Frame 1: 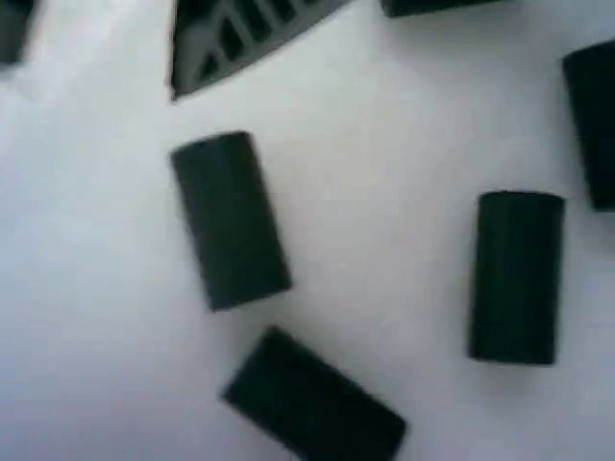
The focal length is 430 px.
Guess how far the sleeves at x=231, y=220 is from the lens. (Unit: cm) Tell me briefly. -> 19.6 cm or so.
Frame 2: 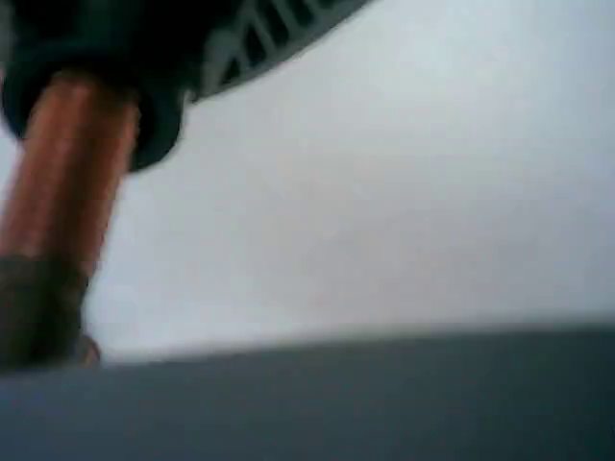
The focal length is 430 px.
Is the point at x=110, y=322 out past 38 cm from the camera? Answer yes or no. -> No.
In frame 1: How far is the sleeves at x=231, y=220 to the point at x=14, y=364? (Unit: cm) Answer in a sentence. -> They're about 12.5 cm apart.
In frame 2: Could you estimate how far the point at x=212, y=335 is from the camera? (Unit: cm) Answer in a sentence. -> The point at x=212, y=335 sits about 22.0 cm away.
